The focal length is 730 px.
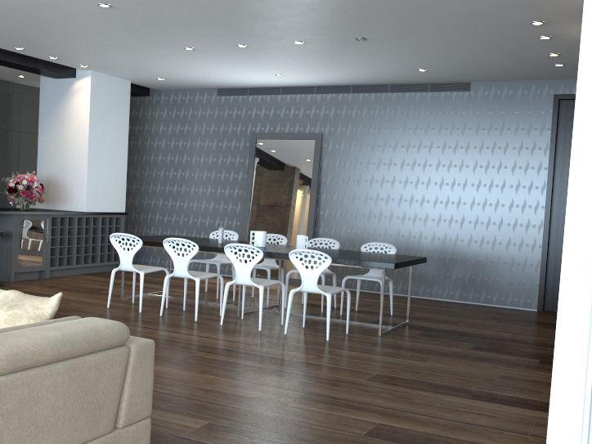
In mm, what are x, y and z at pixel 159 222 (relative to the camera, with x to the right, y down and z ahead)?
(-2312, 0, 12134)

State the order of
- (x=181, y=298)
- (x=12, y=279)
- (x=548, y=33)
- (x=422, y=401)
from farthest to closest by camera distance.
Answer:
(x=12, y=279) → (x=181, y=298) → (x=548, y=33) → (x=422, y=401)

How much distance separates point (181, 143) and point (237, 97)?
4.10 feet

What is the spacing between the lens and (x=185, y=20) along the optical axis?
7190mm

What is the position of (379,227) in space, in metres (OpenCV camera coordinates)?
(1.20, 0.08, 10.53)

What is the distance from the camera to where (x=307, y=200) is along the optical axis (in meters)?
10.9

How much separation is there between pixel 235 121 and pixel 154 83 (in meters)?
1.43

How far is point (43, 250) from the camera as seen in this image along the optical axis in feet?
32.2

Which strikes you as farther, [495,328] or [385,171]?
[385,171]

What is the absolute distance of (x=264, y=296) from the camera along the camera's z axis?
9.46 metres

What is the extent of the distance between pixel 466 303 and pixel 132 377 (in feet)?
24.2

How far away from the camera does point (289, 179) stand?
11.0 meters

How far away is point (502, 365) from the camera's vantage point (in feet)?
20.1

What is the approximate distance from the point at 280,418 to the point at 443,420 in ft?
3.28

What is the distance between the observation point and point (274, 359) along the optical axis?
19.0 feet

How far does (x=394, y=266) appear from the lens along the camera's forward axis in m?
6.95

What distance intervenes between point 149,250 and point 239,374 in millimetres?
7337

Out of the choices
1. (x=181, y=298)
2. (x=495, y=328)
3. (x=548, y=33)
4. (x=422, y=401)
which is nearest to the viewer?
(x=422, y=401)

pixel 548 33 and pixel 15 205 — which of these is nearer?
pixel 548 33

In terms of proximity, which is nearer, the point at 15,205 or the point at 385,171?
the point at 385,171

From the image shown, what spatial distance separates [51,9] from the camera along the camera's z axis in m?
6.95

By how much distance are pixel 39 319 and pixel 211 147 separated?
8.47m

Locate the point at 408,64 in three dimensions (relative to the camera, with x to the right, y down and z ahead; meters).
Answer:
(1.36, -1.91, 8.93)
